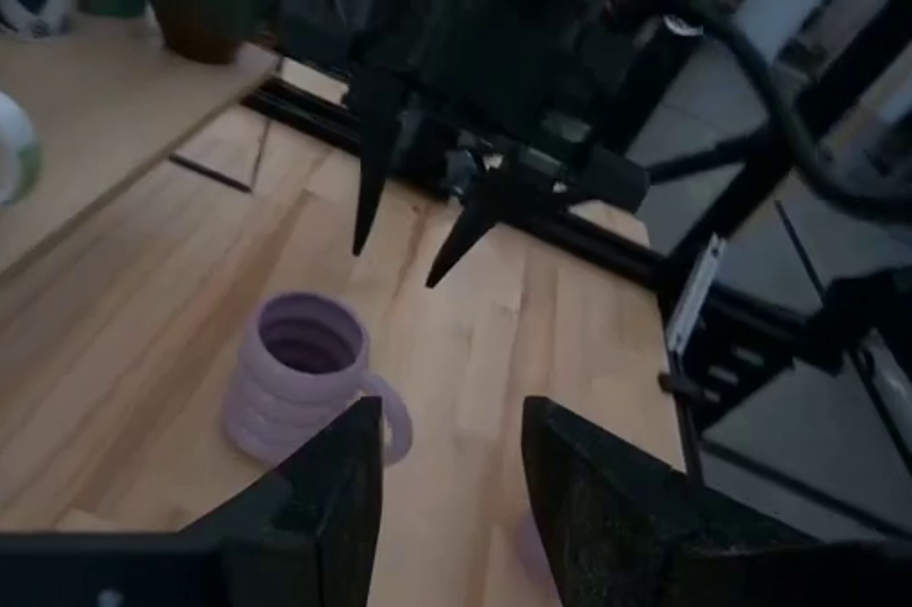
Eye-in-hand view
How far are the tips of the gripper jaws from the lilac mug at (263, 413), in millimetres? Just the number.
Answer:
295
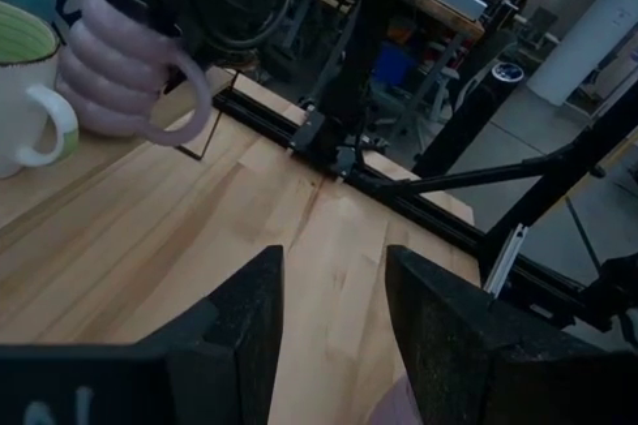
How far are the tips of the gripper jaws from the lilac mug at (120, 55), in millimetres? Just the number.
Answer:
288
